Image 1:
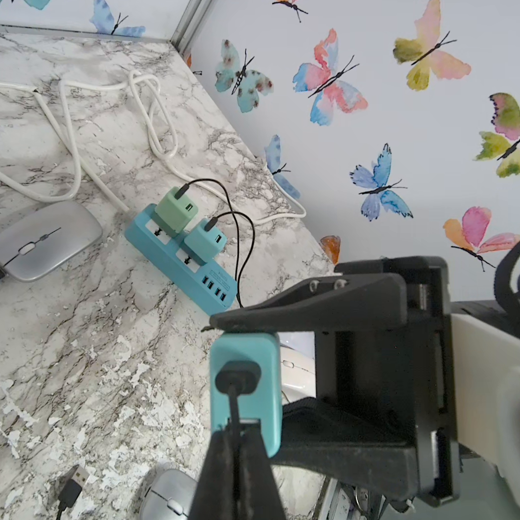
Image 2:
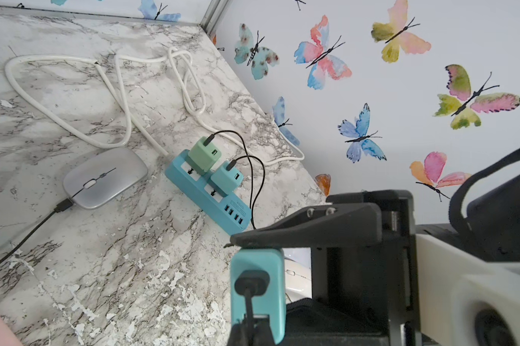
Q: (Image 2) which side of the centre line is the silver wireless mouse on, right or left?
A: left
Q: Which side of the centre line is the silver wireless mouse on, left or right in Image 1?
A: left
